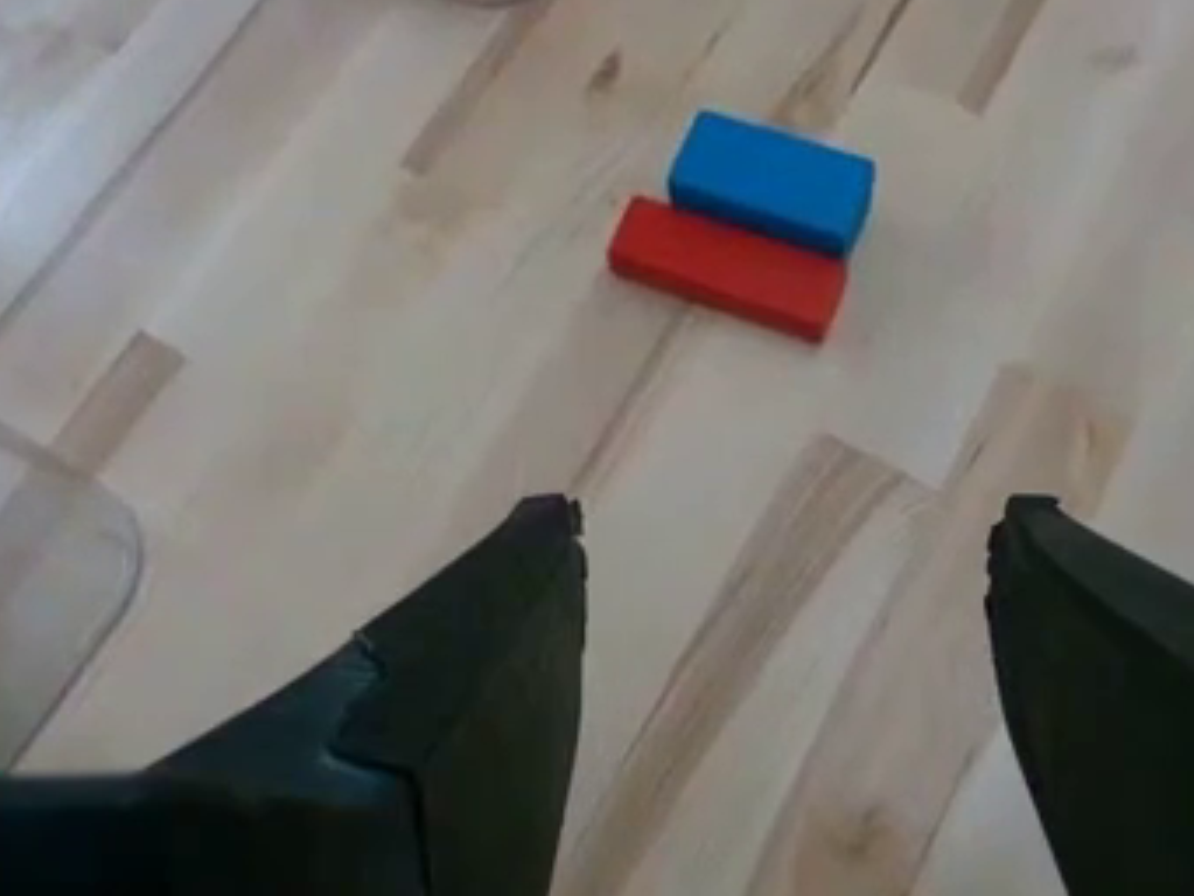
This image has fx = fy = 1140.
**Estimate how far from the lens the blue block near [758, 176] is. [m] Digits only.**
0.358

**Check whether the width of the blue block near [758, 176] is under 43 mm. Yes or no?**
Yes

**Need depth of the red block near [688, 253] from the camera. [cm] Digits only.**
36.5

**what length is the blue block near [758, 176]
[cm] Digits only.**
6.3

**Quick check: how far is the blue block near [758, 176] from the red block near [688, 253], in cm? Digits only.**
3.3

